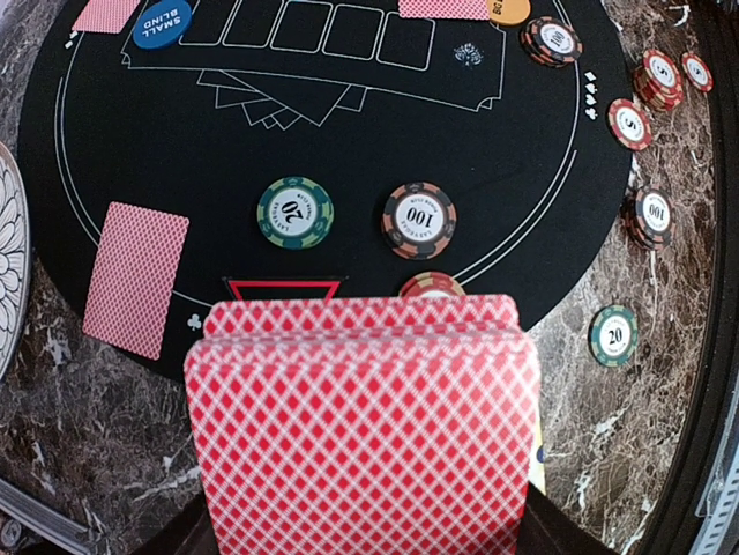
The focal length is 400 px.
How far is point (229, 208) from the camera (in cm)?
22.0
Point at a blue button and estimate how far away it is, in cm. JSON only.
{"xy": [163, 23], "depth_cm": 22.4}
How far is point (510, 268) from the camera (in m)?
0.22
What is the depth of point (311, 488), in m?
0.07
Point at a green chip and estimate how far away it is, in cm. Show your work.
Pixel: (296, 208)
Opposite edges: (258, 213), (333, 213)
Apparent size = 333 − 258 = 75 px
True size ≈ 4.1 cm
Depth = focal length × true size / apparent size = 400 × 4.1 / 75 = 21.9 cm
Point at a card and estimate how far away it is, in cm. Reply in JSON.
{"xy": [140, 249], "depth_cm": 21.8}
